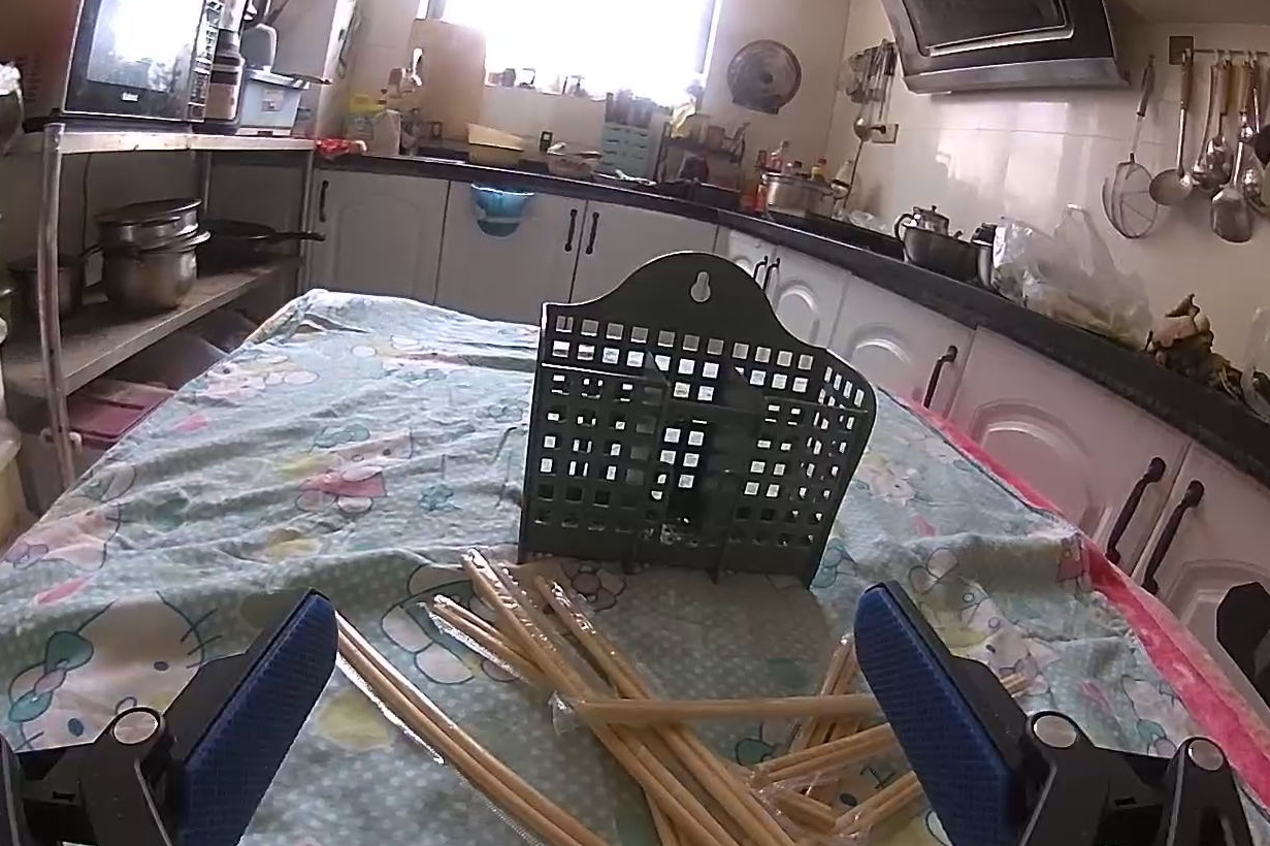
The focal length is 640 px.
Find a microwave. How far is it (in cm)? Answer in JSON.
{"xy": [97, 54], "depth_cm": 60.5}
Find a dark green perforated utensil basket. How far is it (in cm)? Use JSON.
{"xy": [692, 435], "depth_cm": 33.0}
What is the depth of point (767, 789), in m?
0.19
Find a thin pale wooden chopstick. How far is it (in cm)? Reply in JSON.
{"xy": [544, 817], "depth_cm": 18.1}
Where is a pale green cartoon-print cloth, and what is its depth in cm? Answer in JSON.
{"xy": [355, 445], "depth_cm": 41.0}
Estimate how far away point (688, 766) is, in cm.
20.1
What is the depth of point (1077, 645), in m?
0.30
